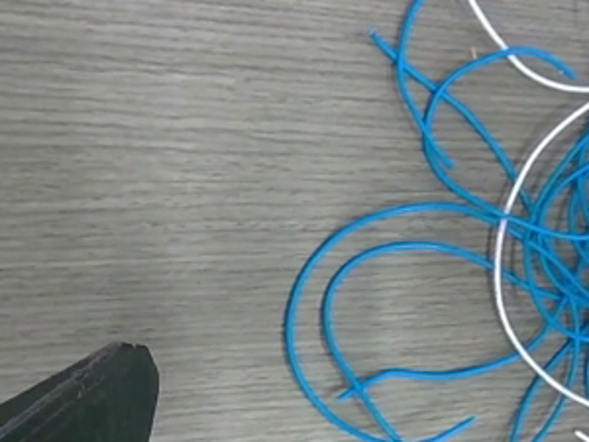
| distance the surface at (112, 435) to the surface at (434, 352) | 5.8 inches |
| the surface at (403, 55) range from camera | 9.8 inches |
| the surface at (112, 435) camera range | 5.1 inches |
